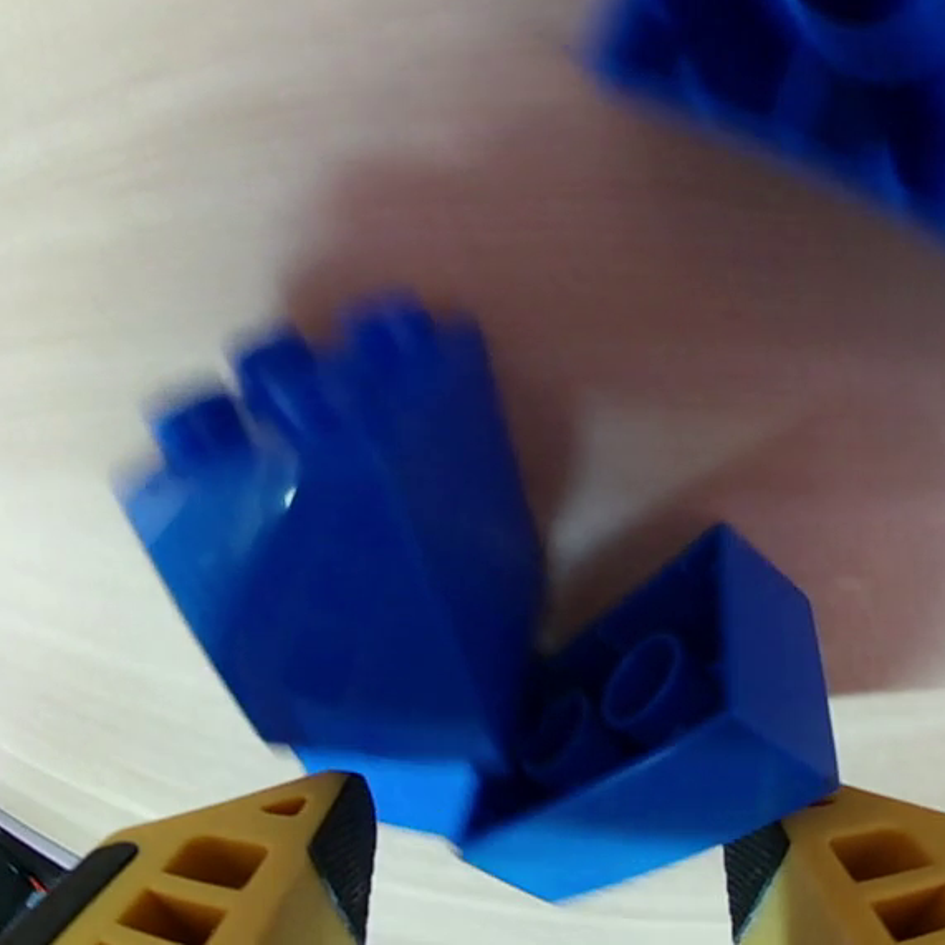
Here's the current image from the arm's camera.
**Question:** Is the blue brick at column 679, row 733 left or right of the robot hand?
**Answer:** right

